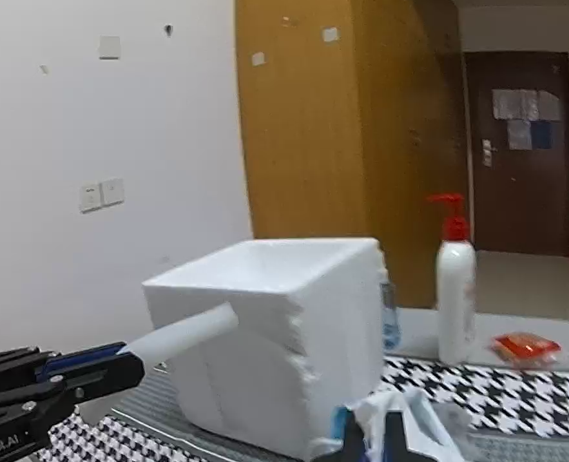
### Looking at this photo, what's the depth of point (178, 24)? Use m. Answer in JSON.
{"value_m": 1.47}

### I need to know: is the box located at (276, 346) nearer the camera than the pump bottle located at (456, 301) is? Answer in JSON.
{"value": true}

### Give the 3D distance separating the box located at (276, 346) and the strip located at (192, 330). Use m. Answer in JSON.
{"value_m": 0.10}

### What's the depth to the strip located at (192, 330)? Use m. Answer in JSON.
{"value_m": 0.21}

